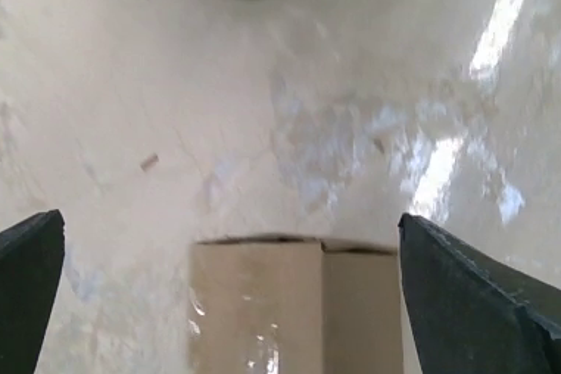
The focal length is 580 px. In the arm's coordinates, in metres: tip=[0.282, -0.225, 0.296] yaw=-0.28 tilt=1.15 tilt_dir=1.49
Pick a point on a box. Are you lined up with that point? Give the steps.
Box: pixel (295, 317)
Where the gripper would land if lowered vertically: (408, 263)
Gap right in the image ≈ -0.017 m
Gap up in the image ≈ -0.028 m
Image right, in the arm's axes = (cos(yaw), sin(yaw)) = (cos(-0.28), sin(-0.28)) = (0.961, -0.276)
Image up, in the arm's axes = (-sin(yaw), cos(yaw)) = (0.276, 0.961)
Move = gap right × image right + gap up × image up = -0.017 × (0.961, -0.276) + (-0.028) × (0.276, 0.961) = (-0.024, -0.022) m
New position = tip + move = (0.282, -0.225) + (-0.024, -0.022) = (0.258, -0.247) m
Length of the move = √((-0.024)² + (-0.022)²) = 0.033 m
Lined up (within 0.02 m)? 0.033 ≥ 0.02, so no
